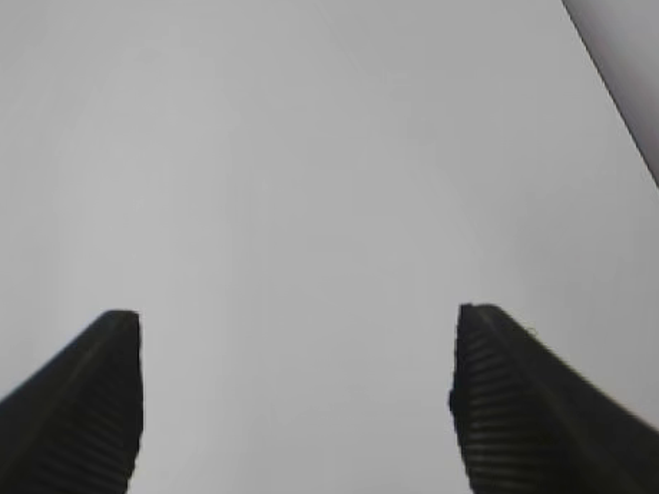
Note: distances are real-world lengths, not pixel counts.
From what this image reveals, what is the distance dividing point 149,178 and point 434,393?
22.3cm

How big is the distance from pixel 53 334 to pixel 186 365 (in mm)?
75

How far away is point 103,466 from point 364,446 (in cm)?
28.1

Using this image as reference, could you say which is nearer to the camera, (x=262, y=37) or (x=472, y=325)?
(x=472, y=325)

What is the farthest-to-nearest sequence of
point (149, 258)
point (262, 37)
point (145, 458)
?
point (262, 37), point (149, 258), point (145, 458)

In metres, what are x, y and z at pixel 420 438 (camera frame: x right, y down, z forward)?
(0.047, 0.099, 0.371)

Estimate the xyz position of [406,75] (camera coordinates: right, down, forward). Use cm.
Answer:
(5.7, -12.9, 52.1)

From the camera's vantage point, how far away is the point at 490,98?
1.664ft

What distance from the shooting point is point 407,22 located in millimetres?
556

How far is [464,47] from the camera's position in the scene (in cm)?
53.6

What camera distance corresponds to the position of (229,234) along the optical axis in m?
0.43

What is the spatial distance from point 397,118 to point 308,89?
6.9cm

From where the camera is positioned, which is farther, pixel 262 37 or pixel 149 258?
pixel 262 37

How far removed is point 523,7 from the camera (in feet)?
1.85

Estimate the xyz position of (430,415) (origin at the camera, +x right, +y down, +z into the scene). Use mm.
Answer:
(53, 89, 378)

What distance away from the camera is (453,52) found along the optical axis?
1.753 ft

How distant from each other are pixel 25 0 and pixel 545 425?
561mm

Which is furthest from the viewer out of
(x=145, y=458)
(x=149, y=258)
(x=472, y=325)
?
(x=149, y=258)

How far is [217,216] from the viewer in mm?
439

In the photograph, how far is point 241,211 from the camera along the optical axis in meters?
0.44

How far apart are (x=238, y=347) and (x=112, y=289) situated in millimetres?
81

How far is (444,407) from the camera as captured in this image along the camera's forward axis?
381 mm

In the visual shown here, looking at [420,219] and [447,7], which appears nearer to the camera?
[420,219]
